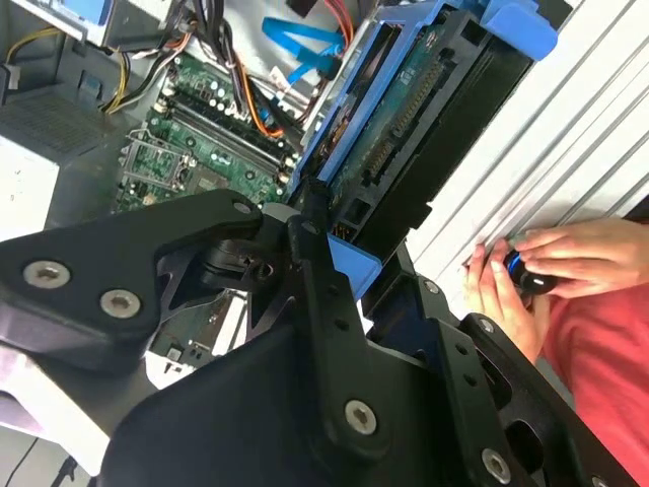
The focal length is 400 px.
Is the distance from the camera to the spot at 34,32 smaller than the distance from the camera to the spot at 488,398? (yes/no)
No.
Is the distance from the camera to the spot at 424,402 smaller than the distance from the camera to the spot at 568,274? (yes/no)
Yes.
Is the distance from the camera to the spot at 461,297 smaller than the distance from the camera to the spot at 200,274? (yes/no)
No.
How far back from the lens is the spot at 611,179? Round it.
18in.
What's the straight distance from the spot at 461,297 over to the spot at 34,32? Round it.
22in.
